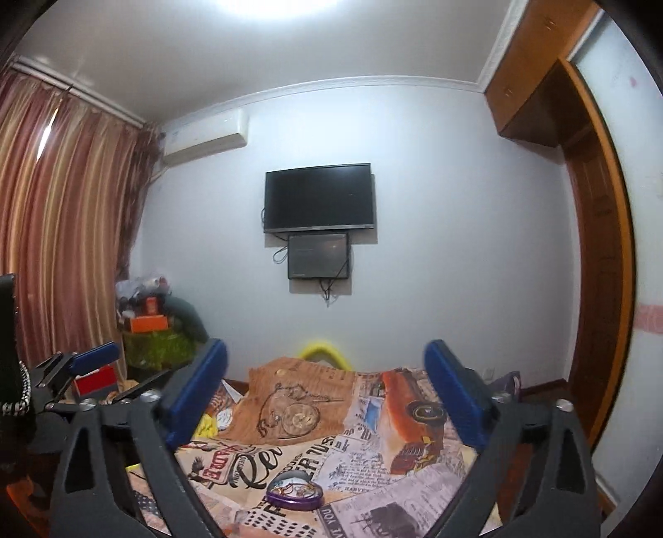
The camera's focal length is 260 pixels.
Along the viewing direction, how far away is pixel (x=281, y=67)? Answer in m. 1.462 m
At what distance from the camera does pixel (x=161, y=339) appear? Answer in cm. 147.3 cm
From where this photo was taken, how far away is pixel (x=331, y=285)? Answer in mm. 1674 mm
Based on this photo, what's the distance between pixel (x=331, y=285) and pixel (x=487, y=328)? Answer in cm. 114.4 cm
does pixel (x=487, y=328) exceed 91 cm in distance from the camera yes
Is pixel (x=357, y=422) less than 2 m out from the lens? yes
